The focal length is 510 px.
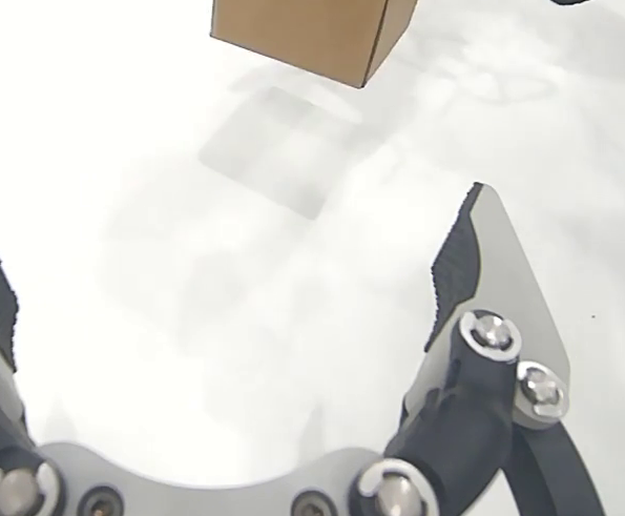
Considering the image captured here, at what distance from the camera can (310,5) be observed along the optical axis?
8.30 inches

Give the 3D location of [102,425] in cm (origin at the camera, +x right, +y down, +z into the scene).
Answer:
(-9.6, 7.8, 23.4)

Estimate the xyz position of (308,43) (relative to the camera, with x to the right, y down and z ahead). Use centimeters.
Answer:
(0.0, -9.8, 22.4)

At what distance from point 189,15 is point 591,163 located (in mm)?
314

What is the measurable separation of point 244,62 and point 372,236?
6.50 inches

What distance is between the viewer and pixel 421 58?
39.9 cm

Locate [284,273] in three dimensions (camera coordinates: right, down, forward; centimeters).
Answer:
(-1.6, 0.9, 28.9)

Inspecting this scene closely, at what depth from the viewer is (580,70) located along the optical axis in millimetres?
425

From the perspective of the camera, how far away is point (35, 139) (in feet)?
0.967

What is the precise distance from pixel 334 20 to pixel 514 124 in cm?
21.4

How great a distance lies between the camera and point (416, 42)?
1.335 ft

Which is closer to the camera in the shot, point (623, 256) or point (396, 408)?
point (396, 408)

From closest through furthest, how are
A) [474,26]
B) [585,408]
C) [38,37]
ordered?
[585,408], [38,37], [474,26]

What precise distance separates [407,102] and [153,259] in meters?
0.216

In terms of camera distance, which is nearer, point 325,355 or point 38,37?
point 325,355

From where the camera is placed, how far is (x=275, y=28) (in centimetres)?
22.4

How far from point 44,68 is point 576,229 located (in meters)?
0.372

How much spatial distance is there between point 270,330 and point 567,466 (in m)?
0.193

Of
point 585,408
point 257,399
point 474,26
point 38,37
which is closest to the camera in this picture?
point 257,399

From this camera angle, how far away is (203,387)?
253 millimetres

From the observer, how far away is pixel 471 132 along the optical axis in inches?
14.53

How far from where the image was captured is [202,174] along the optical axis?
0.309 meters
